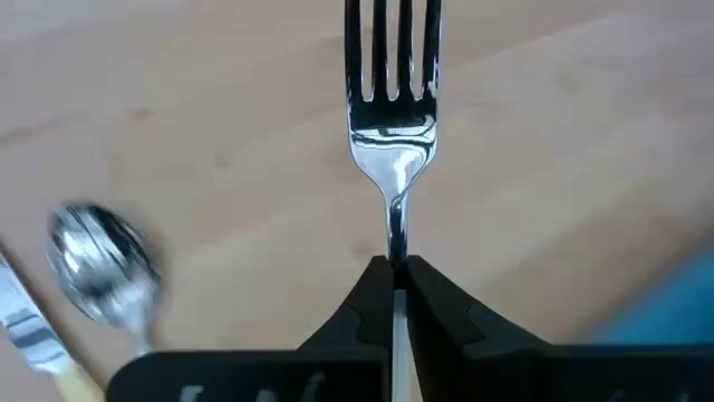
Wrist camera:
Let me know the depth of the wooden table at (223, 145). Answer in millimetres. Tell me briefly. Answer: Maybe 200 mm.
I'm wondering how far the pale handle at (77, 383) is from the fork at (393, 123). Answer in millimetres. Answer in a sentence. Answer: My estimate is 190 mm.
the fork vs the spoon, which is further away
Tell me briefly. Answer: The spoon, I'd say.
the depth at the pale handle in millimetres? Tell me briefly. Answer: About 168 mm.
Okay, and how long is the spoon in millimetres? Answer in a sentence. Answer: I'd say 68 mm.
